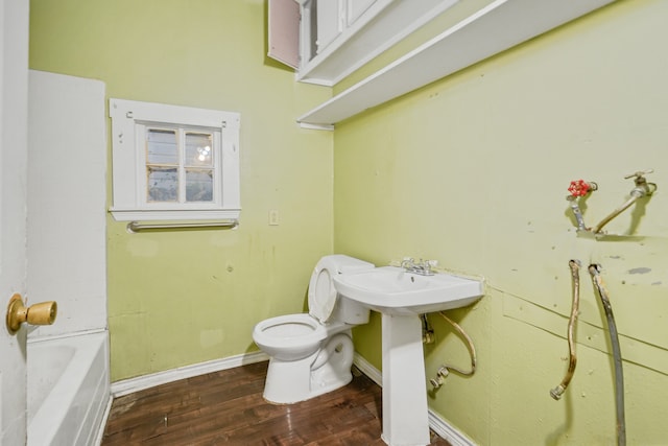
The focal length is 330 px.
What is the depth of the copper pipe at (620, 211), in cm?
99.6
